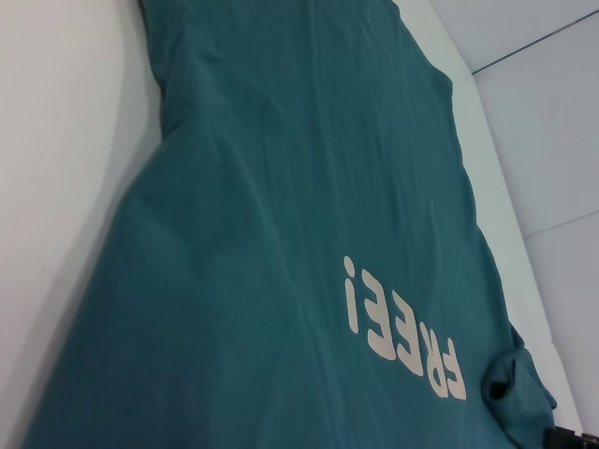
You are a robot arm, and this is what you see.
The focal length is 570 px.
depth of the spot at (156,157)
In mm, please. 216 mm or so.
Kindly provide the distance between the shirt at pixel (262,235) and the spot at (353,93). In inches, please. Around 9.8 in, point to point.
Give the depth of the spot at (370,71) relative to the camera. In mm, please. Estimated at 532 mm.
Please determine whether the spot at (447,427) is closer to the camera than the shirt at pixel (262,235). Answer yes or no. no
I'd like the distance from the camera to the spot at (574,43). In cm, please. I'd say 107.4 cm.
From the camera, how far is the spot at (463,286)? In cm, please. Its depth is about 53.3 cm.
